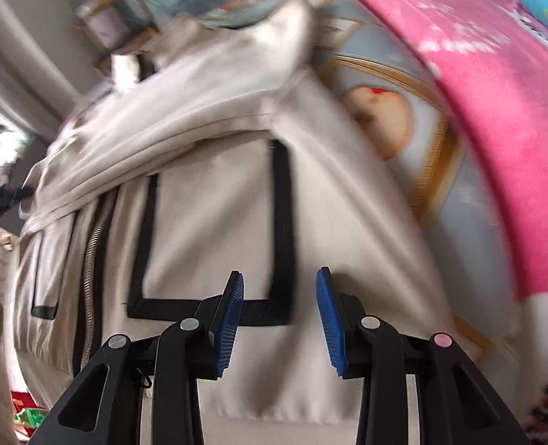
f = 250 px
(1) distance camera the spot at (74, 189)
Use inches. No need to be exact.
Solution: 9 inches
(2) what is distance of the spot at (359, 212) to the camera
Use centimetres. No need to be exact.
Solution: 12 centimetres
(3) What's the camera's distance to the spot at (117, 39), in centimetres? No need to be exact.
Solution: 103 centimetres
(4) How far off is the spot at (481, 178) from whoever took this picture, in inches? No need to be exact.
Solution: 4 inches
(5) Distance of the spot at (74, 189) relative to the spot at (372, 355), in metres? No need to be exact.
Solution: 0.32 metres
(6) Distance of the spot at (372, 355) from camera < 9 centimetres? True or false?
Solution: True
